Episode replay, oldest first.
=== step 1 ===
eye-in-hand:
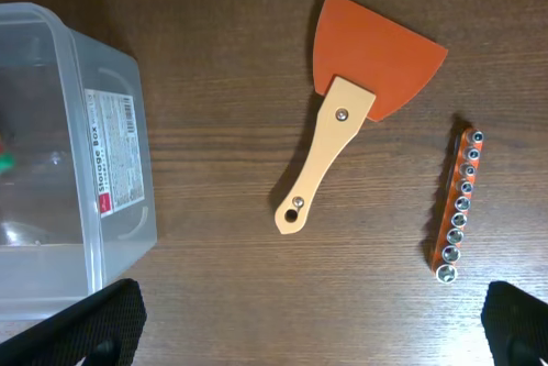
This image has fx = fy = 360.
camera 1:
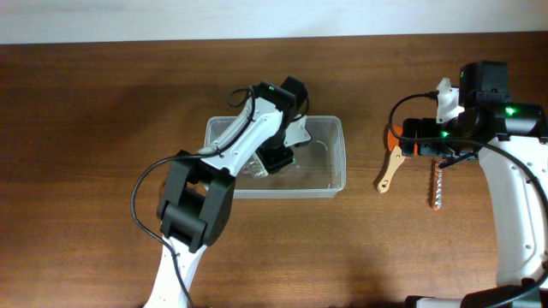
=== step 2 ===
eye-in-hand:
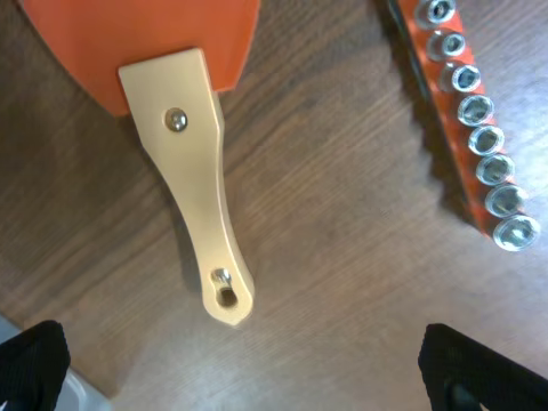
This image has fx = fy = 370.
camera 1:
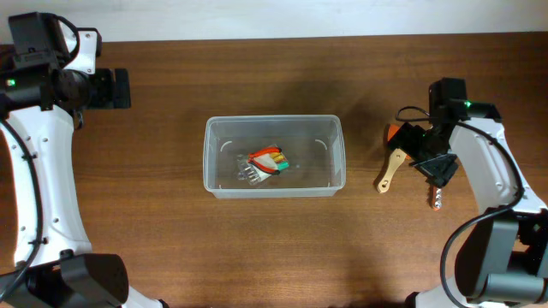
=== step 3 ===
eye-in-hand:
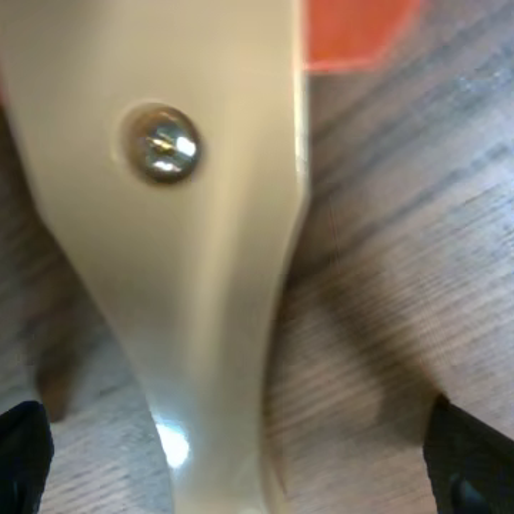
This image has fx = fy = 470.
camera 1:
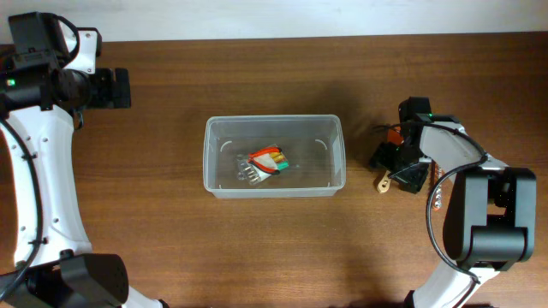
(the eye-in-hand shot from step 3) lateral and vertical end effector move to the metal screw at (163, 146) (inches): left 0.3, up 2.4
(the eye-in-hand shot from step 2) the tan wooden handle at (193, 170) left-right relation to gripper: left
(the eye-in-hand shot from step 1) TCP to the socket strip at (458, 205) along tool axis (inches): 6.5
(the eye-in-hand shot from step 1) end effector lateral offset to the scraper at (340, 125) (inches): right 0.9
